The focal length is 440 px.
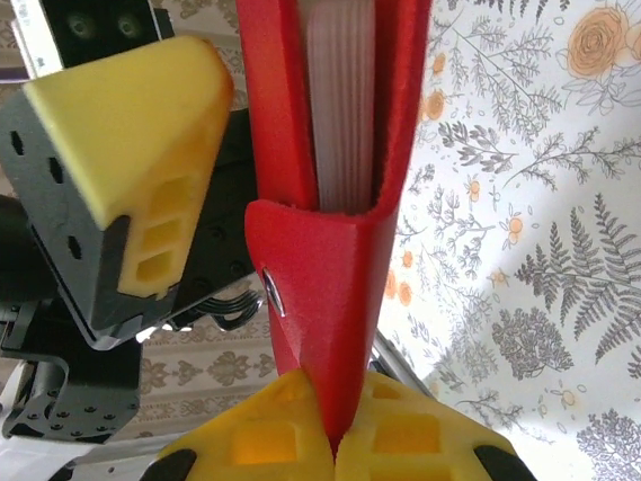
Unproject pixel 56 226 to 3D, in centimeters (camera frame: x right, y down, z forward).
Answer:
(-5.8, -0.3, 9.7)

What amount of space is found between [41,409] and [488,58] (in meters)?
0.39

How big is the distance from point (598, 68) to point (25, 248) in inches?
12.60

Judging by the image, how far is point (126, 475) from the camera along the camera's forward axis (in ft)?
1.33

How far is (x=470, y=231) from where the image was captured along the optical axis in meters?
0.38

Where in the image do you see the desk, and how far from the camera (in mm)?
(596, 184), 260 mm

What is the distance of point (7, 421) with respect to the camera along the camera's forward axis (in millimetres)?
253

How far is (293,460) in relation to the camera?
62 mm

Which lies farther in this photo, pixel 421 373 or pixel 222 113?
pixel 421 373

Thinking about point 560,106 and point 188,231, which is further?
point 560,106

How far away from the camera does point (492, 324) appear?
352 mm

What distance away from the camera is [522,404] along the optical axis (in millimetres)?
323

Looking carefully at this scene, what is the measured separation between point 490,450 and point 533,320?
0.28m

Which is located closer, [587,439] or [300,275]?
[300,275]

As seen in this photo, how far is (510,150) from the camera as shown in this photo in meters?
0.33

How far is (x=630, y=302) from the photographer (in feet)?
0.80

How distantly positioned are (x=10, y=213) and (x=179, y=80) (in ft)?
0.49

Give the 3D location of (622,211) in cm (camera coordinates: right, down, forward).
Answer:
(17.2, -1.7, 24.5)
